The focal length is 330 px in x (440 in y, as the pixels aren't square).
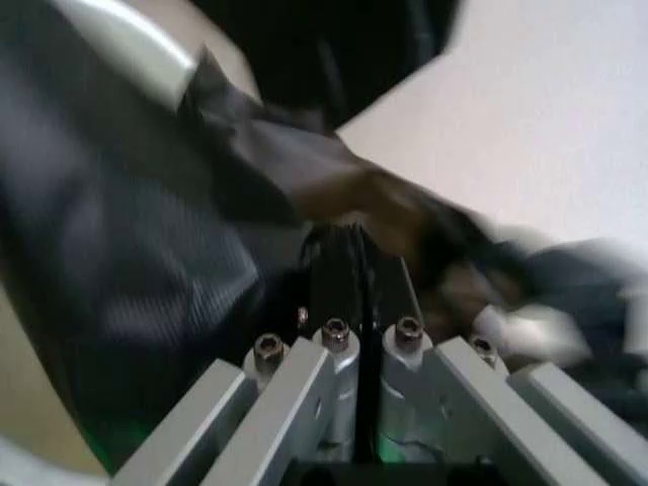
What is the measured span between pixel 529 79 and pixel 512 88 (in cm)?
2.2

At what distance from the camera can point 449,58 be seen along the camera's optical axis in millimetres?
463

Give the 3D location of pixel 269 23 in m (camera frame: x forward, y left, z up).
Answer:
(0.413, 0.068, 0.209)

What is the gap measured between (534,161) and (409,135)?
0.223m

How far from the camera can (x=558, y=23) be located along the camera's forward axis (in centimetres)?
43.6

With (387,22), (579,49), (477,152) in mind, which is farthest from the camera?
(477,152)

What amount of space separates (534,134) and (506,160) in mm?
51

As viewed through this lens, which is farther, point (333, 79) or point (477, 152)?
point (477, 152)

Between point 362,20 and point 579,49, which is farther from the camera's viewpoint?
point 579,49

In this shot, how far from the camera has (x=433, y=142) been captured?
55.8 cm

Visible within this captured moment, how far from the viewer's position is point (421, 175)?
60.1 centimetres

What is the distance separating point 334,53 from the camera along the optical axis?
0.404m

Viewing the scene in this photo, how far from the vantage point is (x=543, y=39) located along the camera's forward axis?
449 millimetres

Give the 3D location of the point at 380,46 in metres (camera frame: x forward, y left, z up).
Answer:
(0.383, -0.066, 0.174)

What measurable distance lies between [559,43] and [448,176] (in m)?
0.210

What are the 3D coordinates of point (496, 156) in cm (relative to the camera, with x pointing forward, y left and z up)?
(57.7, -30.4, 11.7)

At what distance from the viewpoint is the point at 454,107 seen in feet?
1.693

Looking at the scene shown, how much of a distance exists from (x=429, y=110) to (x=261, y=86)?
0.261 metres

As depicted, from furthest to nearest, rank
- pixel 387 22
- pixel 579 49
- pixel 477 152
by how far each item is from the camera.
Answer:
1. pixel 477 152
2. pixel 579 49
3. pixel 387 22

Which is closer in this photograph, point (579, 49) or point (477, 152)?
point (579, 49)

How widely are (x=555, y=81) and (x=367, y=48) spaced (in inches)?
12.28

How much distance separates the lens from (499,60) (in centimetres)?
46.7

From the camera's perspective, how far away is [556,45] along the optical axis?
1.489ft
